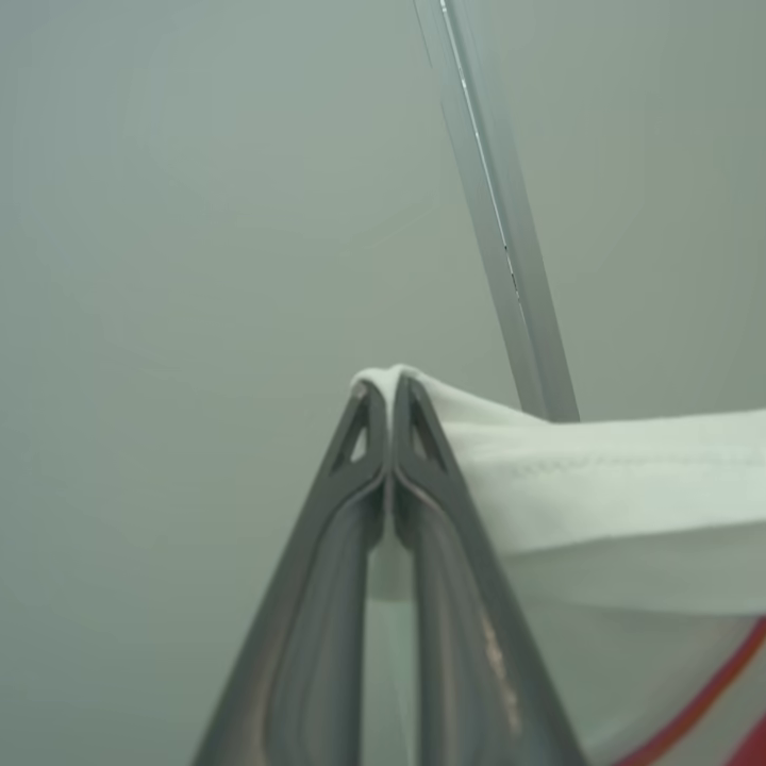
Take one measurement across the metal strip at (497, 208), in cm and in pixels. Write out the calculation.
Physical span ≈ 6.7 cm
Edges: (471, 216), (528, 201)
Apparent span = sqrt((528 - 471)^2 + (216 - 201)^2) = 59 px
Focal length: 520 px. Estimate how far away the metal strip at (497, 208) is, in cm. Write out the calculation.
Distance from the camera = focal length * physical span / apparent span = 520 * 6.7 / 59 = 59.1 cm
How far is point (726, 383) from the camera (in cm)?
63.9
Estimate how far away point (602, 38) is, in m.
0.559
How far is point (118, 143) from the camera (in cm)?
51.3
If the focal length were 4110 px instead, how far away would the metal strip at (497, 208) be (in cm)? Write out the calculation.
Distance from the camera = focal length * physical span / apparent span = 4110 * 6.7 / 59 = 466.7 cm
